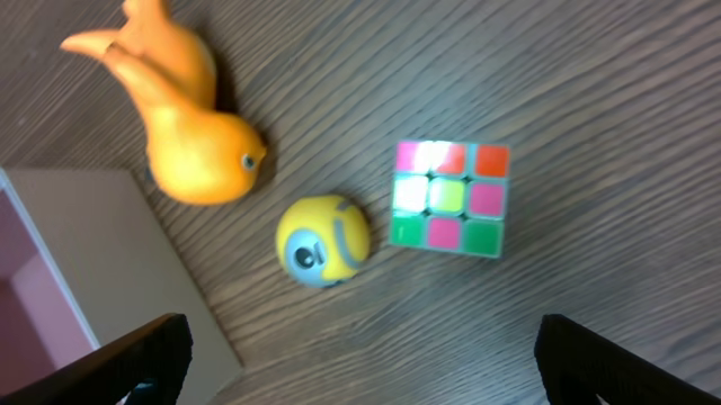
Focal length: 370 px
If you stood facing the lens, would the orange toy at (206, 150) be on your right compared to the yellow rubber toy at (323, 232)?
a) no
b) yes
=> b)
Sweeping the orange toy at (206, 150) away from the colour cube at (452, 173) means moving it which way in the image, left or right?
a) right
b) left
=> b)
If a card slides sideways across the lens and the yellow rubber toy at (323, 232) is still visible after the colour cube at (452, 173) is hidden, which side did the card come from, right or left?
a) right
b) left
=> a)
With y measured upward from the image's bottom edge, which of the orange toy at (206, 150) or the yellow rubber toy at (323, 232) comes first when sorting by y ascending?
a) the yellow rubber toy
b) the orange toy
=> a)
